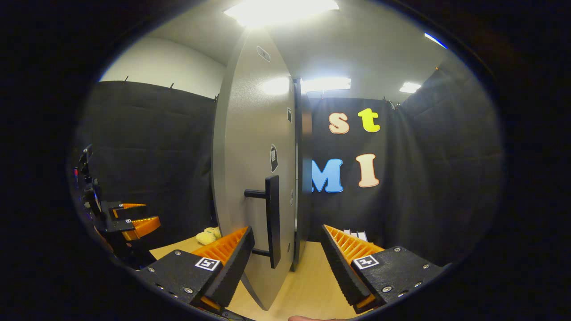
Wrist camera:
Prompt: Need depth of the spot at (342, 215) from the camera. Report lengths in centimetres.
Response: 82.4

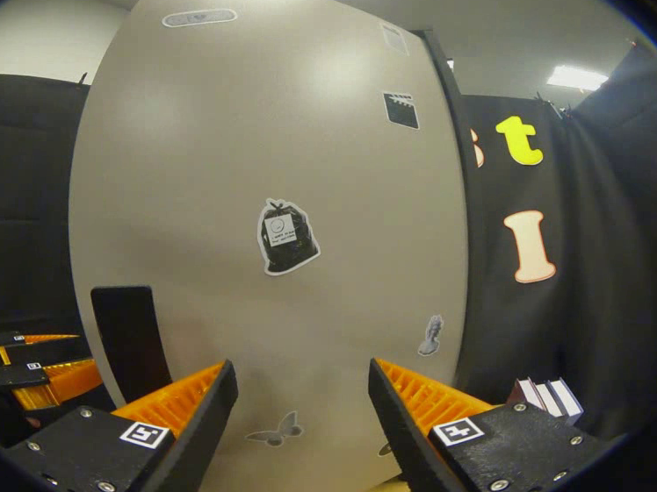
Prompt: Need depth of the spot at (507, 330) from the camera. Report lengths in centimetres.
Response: 69.7

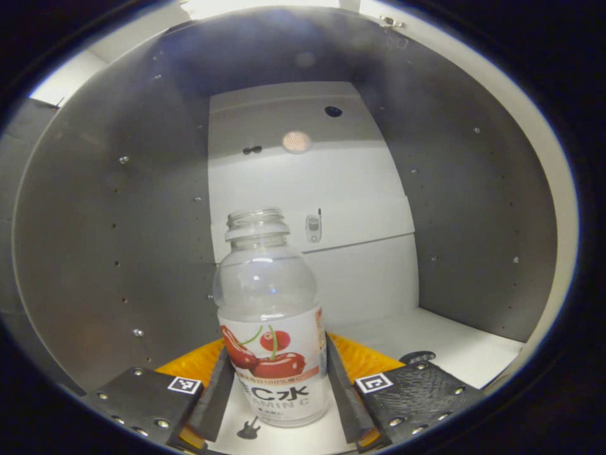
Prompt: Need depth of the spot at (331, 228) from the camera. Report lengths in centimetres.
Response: 33.9

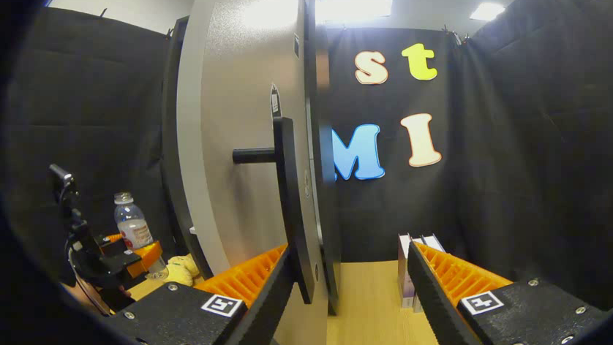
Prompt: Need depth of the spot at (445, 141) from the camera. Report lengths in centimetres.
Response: 82.7

